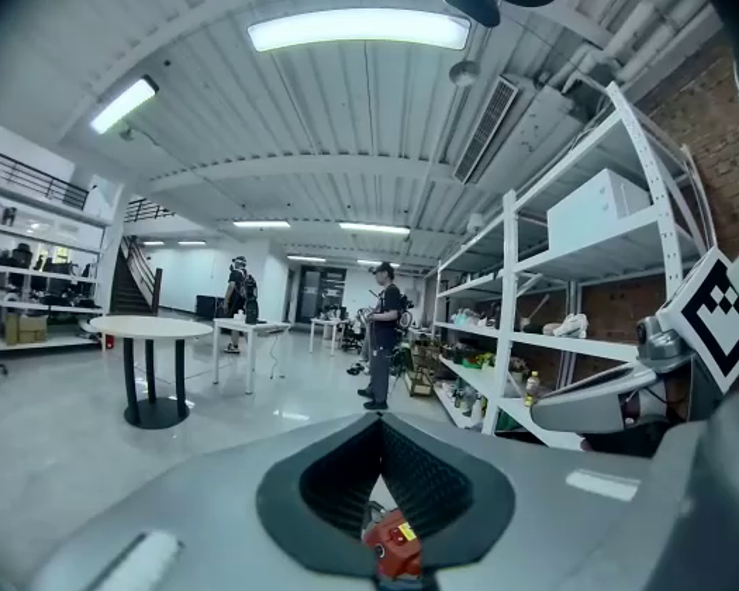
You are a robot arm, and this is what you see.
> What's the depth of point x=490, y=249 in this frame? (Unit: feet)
About 6.8 feet
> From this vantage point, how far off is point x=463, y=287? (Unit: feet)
About 6.8 feet
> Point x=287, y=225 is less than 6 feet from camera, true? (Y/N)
N
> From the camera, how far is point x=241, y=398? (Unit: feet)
About 6.1 feet
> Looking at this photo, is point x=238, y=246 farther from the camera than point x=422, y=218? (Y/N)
Y
